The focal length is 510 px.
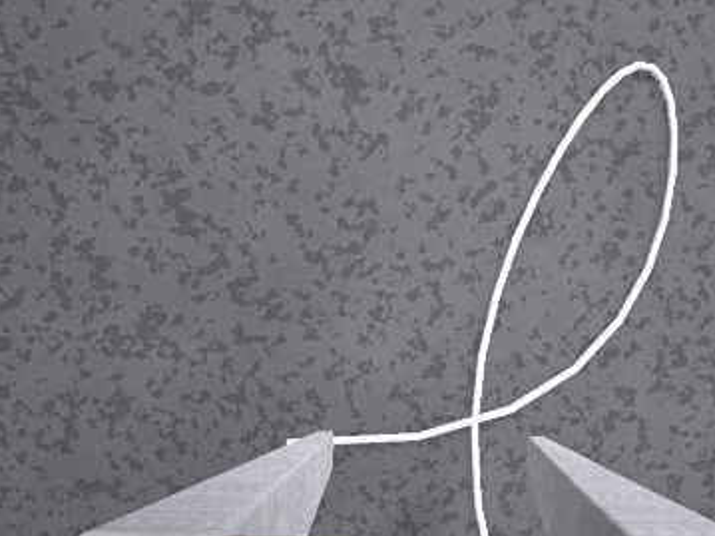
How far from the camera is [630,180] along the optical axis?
212 millimetres

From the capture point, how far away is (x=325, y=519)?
0.760 ft

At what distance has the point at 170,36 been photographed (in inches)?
9.10

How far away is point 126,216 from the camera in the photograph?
236mm
